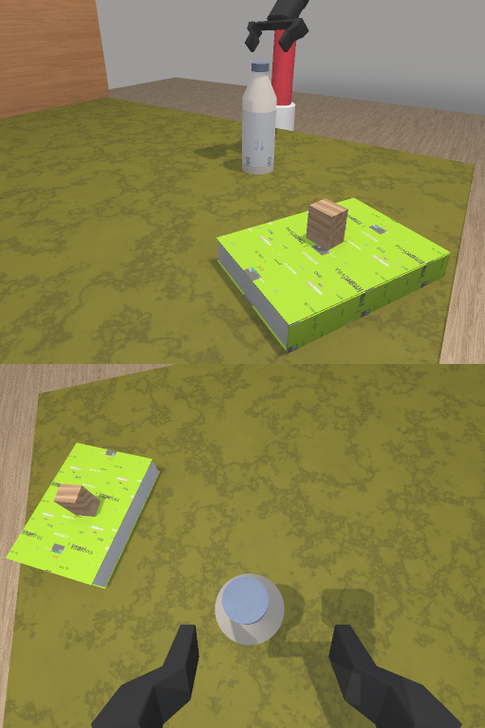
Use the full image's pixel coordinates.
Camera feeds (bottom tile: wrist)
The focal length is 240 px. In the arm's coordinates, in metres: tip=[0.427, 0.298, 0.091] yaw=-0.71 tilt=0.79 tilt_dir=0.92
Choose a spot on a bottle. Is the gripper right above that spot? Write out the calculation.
Bottle: pixel (249, 608)
Going straight down, the gripper lands at: (263, 637)
Offset right in the image ≈ -0.008 m
Offset up in the image ≈ 0.019 m
Image right, in the arm's axes = (cos(yaw), sin(yaw)) = (cos(-0.71), sin(-0.71)) = (0.758, -0.652)
Image up, in the arm's axes = (-sin(yaw), cos(yaw)) = (0.652, 0.758)
Move = offset right * image right + offset up * image up = -0.008 * (0.758, -0.652) + 0.019 * (0.652, 0.758) = (0.006, 0.020) m
Goal = tip + move = (0.427, 0.298) + (0.006, 0.020) = (0.433, 0.318) m
Distance to move = sqrt(0.006^2 + 0.020^2) = 0.021 m
Lined up (within 0.02 m)? 0.021 >= 0.02, so no
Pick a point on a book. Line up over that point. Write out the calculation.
Book: pixel (88, 536)
Going straight down, the gripper lands at: (263, 637)
Offset right in the image ≈ -0.252 m
Offset up in the image ≈ 0.137 m
Image right, in the arm's axes = (cos(yaw), sin(yaw)) = (cos(-0.71), sin(-0.71)) = (0.758, -0.652)
Image up, in the arm's axes = (-sin(yaw), cos(yaw)) = (0.652, 0.758)
Move = offset right * image right + offset up * image up = -0.252 * (0.758, -0.652) + 0.137 * (0.652, 0.758) = (-0.102, 0.268) m
Goal = tip + move = (0.427, 0.298) + (-0.102, 0.268) = (0.325, 0.566) m
Distance to move = sqrt((-0.102)^2 + 0.268^2) = 0.287 m
Lined up to begin with (within 0.02 m)? 0.287 >= 0.02, so no
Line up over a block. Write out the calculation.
Block: pixel (77, 500)
Going straight down, the gripper lands at: (263, 637)
Offset right in the image ≈ -0.247 m
Offset up in the image ≈ 0.173 m
Image right, in the arm's axes = (cos(yaw), sin(yaw)) = (cos(-0.71), sin(-0.71)) = (0.758, -0.652)
Image up, in the arm's axes = (-sin(yaw), cos(yaw)) = (0.652, 0.758)
Move = offset right * image right + offset up * image up = -0.247 * (0.758, -0.652) + 0.173 * (0.652, 0.758) = (-0.074, 0.292) m
Goal = tip + move = (0.427, 0.298) + (-0.074, 0.292) = (0.353, 0.590) m
Distance to move = sqrt((-0.074)^2 + 0.292^2) = 0.301 m
Lined up to begin with (within 0.02 m)? 0.301 >= 0.02, so no
